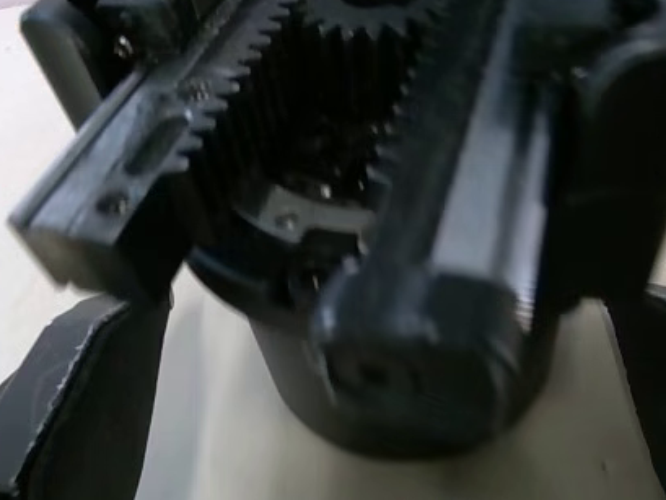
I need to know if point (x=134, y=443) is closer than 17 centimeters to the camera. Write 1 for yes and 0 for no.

1

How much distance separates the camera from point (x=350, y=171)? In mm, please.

69

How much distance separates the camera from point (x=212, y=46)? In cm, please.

6.4

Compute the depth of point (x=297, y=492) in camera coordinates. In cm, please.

9.4

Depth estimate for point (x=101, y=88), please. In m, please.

0.066

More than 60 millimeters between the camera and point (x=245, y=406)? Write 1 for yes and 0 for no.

1

